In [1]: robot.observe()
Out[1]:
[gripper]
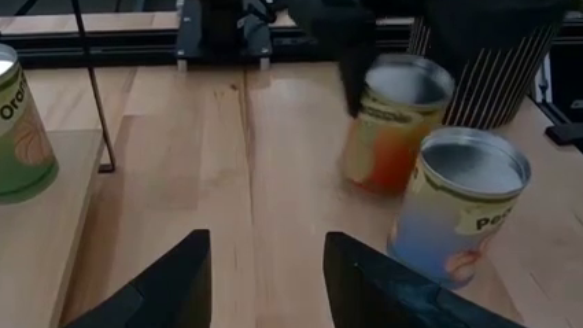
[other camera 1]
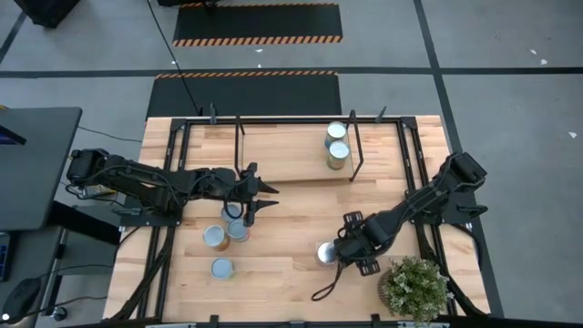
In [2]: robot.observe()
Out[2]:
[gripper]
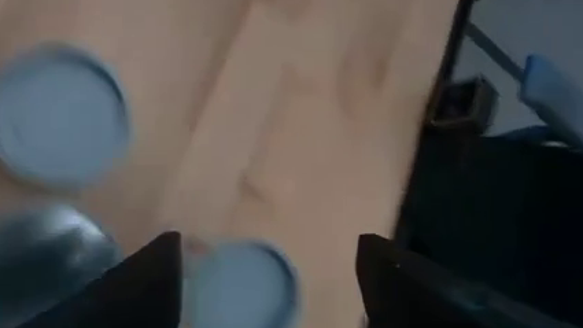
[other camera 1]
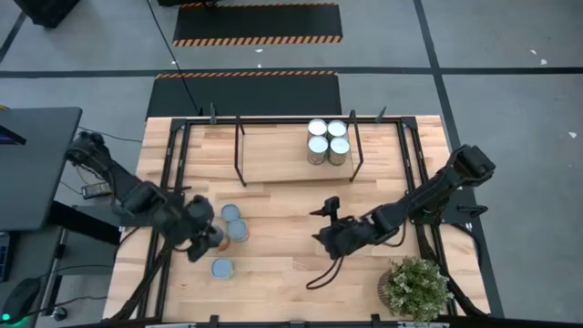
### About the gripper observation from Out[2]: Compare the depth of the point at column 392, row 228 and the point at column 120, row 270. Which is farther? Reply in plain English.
As for the point at column 392, row 228 and the point at column 120, row 270, the farther away is the point at column 392, row 228.

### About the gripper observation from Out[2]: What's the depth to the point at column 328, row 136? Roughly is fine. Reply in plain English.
The camera sees the point at column 328, row 136 at a depth of 369 millimetres.

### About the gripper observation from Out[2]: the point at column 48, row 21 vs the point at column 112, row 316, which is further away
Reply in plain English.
Checking the point at column 48, row 21 against the point at column 112, row 316, the farther from the camera turns out to be the point at column 48, row 21.

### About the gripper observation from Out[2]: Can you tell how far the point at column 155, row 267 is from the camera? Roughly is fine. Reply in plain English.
From where the picture was taken, the point at column 155, row 267 is about 79 millimetres away.

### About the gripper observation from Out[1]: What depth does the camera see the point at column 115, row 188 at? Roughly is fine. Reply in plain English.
The point at column 115, row 188 appears at a camera distance of 390 millimetres.

